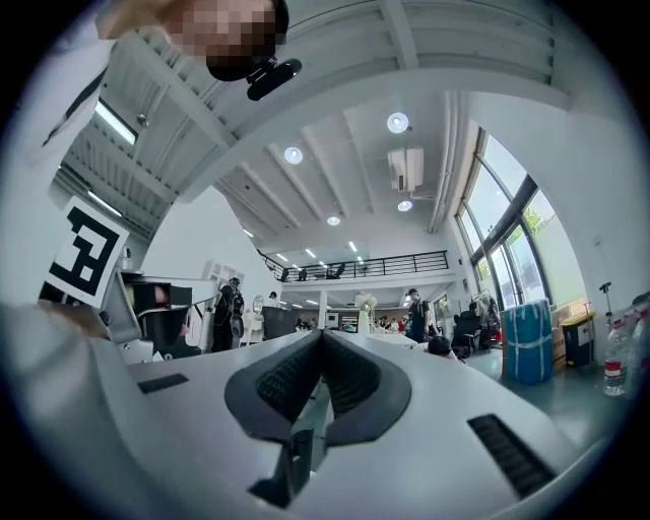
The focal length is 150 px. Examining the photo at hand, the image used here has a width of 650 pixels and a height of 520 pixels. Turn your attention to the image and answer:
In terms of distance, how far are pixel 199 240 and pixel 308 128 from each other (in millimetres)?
4317

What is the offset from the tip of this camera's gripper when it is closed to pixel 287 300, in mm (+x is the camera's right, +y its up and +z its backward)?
(-1999, -2325, -8022)

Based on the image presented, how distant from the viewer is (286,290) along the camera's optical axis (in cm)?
737.4

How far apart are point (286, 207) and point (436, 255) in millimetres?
6836

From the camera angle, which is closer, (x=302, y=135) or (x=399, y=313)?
(x=302, y=135)

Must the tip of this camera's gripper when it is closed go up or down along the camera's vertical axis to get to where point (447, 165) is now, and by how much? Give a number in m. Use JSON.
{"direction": "up", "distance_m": 2.513}

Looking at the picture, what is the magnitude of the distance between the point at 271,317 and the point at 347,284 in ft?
16.087

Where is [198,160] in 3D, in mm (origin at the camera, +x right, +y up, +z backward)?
(-1775, 1353, -1592)

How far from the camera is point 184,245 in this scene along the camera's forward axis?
2.330 m

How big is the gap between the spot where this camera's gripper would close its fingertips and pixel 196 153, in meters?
2.644

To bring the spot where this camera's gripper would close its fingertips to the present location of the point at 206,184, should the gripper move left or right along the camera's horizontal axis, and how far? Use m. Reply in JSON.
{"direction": "left", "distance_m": 1.554}

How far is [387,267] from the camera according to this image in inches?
229.73

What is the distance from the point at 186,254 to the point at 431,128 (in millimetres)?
6692

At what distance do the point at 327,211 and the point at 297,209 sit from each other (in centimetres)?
148.9

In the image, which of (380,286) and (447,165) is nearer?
(447,165)

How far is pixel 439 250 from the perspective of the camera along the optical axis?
5.167m

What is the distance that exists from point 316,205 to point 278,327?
6248 mm

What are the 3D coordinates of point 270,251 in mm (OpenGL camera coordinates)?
(-3136, 316, -8663)

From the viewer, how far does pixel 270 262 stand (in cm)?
799.5

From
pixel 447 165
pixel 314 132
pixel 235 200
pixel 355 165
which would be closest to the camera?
pixel 447 165

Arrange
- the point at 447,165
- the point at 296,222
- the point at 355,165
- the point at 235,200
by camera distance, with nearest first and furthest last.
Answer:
the point at 447,165
the point at 355,165
the point at 235,200
the point at 296,222

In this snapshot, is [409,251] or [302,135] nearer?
[302,135]

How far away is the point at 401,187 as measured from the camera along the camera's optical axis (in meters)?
4.047

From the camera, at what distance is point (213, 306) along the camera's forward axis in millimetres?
2597

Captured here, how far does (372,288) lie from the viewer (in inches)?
228.60

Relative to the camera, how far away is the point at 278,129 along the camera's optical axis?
3.537 feet

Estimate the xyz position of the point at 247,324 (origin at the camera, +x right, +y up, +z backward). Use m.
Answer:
(-1.909, -1.677, -3.391)
